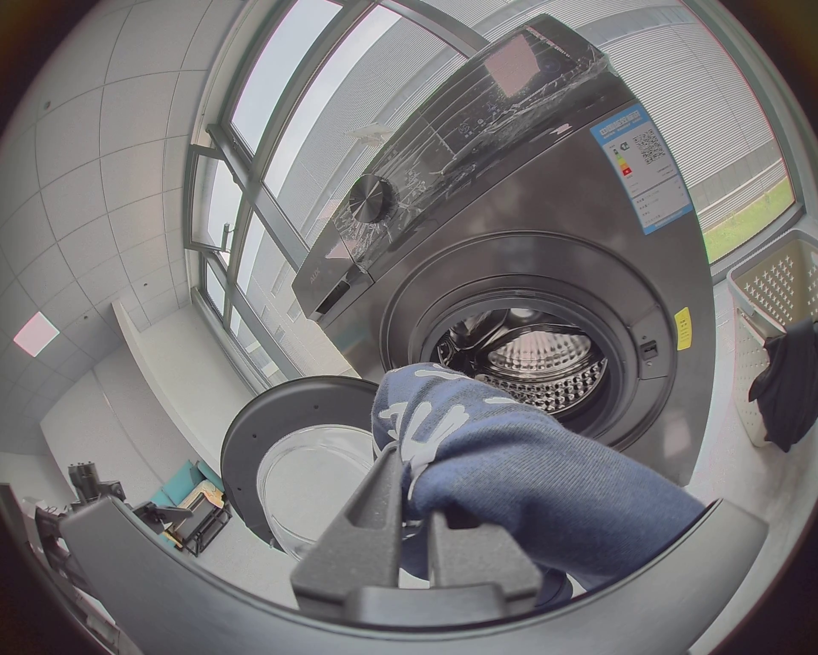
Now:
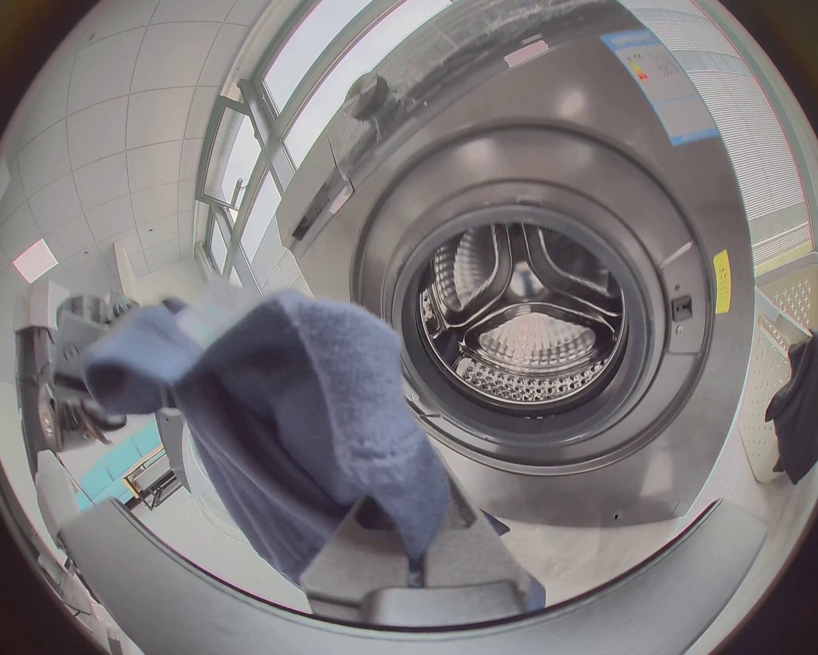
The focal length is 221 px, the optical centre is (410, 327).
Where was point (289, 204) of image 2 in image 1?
[307, 281]
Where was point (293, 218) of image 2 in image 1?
[317, 299]
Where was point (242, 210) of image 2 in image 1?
[234, 252]
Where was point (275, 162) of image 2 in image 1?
[258, 202]
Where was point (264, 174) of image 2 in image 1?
[250, 216]
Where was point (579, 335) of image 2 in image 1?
[575, 343]
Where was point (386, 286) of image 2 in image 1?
[412, 351]
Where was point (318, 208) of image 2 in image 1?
[341, 291]
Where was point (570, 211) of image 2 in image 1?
[556, 297]
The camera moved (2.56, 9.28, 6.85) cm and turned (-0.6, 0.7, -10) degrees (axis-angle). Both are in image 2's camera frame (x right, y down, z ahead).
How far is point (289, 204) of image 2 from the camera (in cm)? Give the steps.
In image 1: (307, 281)
Lens distortion: too large to triangulate
Estimated depth ≈ 32.1 cm
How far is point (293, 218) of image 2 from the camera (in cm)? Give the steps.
In image 1: (317, 299)
Lens distortion: too large to triangulate
Estimated depth ≈ 32.0 cm
